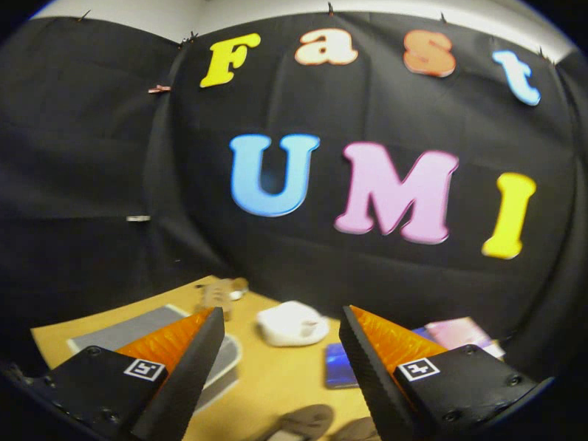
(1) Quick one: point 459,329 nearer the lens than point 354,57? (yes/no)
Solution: Yes
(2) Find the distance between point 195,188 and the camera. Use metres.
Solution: 1.029 m
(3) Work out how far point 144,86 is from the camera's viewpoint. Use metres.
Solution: 0.900 m
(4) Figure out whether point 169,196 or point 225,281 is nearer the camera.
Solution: Point 225,281
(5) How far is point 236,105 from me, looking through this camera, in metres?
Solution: 0.881 m
